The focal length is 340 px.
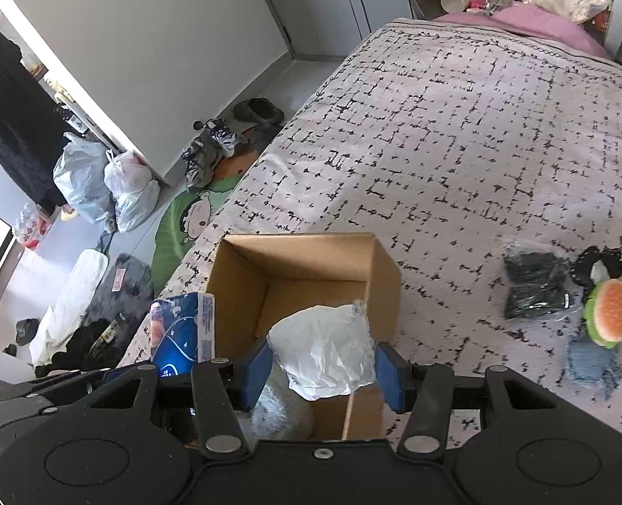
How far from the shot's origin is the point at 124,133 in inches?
43.64

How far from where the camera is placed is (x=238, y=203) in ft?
1.49

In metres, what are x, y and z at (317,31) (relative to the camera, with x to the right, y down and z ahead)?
(0.019, -1.044, 1.345)

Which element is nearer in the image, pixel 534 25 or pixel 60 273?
pixel 534 25

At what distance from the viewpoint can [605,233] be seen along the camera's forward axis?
0.837 ft

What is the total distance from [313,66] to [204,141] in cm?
66.7

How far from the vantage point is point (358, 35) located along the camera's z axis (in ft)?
4.07

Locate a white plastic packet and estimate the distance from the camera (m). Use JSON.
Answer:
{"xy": [325, 352], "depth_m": 0.129}

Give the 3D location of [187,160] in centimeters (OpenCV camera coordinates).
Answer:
(-48.5, -36.3, 123.1)

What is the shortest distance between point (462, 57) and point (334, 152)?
0.973 feet

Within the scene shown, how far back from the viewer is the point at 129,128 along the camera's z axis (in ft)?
3.66

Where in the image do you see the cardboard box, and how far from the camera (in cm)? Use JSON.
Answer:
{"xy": [384, 266], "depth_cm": 26.2}

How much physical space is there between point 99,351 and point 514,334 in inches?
48.97

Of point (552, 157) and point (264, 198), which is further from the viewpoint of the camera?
point (264, 198)

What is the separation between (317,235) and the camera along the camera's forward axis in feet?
0.89

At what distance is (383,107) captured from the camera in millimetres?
469

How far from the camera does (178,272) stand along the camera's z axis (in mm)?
435

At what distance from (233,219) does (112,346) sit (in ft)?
3.01
